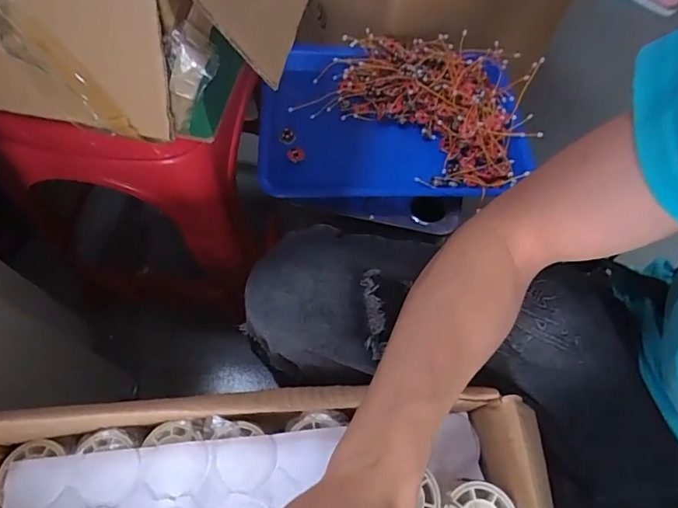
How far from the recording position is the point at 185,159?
0.490m

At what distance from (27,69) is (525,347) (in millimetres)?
444

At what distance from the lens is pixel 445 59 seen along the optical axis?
0.641 meters

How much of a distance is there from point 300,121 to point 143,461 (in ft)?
1.395

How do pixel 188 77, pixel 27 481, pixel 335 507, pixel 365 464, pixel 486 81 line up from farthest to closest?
pixel 486 81
pixel 27 481
pixel 188 77
pixel 365 464
pixel 335 507

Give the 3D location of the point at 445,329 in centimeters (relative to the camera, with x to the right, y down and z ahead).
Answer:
(6.9, 4.9, 30.2)

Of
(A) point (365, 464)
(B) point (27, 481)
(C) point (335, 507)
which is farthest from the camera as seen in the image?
(B) point (27, 481)

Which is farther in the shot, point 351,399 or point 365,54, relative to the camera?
point 365,54

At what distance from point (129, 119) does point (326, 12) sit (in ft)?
1.965

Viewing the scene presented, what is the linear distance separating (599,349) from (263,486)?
12.25 inches

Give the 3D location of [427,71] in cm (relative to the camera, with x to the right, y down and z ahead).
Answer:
(11.9, -24.4, 62.7)

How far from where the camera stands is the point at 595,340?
410mm

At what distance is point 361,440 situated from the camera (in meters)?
0.263

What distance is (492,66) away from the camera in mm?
652

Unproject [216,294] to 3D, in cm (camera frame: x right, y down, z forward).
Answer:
(-18.4, 6.2, 71.4)

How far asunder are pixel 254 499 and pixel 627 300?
414mm

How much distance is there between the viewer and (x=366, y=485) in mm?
237

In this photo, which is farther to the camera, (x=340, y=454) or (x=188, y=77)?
(x=188, y=77)

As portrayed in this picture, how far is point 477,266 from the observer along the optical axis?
335 millimetres

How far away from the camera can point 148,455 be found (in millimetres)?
395

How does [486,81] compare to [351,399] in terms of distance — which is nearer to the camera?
[351,399]

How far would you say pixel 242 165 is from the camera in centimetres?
97.9

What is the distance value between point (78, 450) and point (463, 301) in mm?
344
